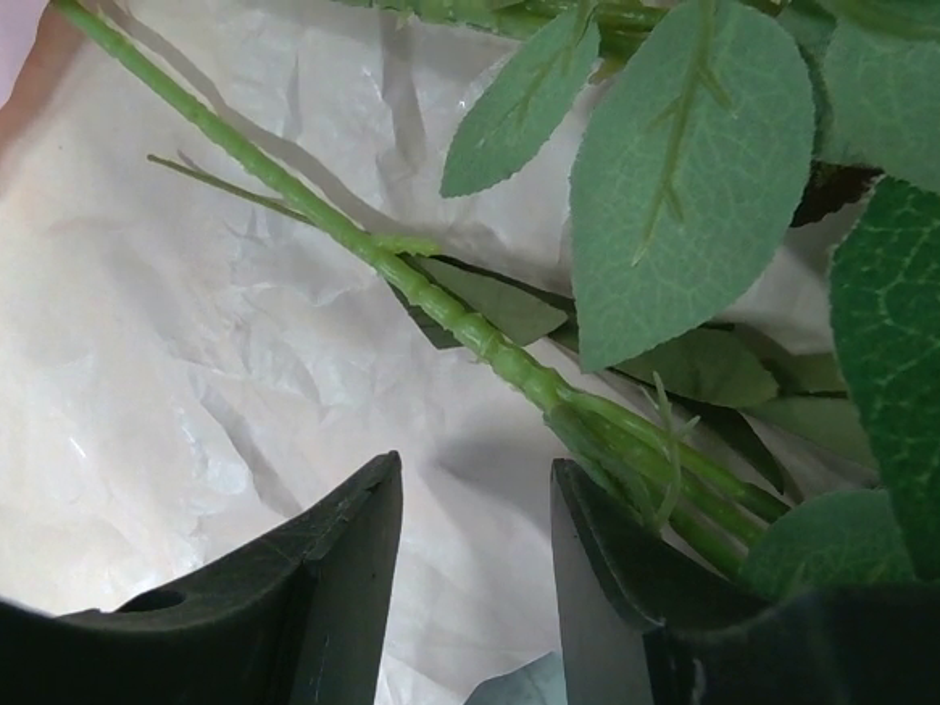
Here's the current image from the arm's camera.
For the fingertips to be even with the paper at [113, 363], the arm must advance 0.051 m.
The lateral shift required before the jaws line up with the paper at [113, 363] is 0.105 m left.
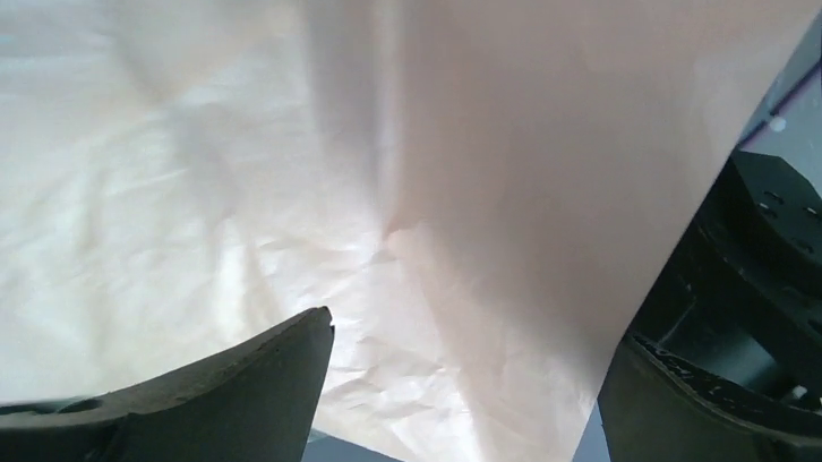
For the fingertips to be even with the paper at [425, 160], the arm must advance 0.085 m.
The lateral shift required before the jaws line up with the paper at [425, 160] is 0.018 m left.
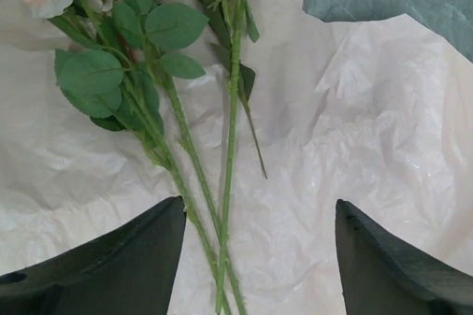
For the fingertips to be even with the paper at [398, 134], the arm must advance 0.158 m.
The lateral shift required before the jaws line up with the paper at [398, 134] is 0.111 m right.
